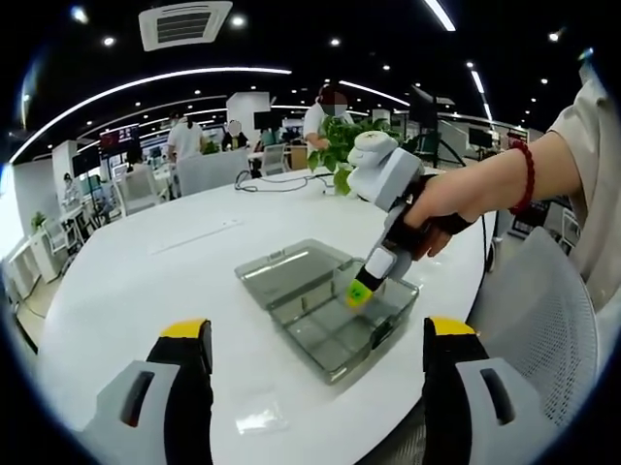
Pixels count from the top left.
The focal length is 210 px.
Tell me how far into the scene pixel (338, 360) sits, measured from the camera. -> approximately 0.20 m
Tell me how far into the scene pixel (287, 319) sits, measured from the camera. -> approximately 0.25 m
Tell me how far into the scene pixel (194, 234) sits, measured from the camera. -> approximately 0.50 m
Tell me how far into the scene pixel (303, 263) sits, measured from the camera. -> approximately 0.33 m
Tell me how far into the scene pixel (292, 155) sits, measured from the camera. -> approximately 4.30 m
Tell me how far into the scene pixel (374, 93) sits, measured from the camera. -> approximately 4.62 m
